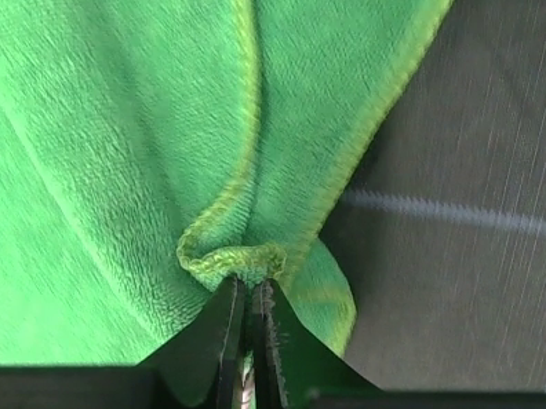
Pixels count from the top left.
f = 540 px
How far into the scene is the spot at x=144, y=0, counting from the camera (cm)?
15.0

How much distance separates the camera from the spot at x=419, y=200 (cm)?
15.4

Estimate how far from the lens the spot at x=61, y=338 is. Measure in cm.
19.6

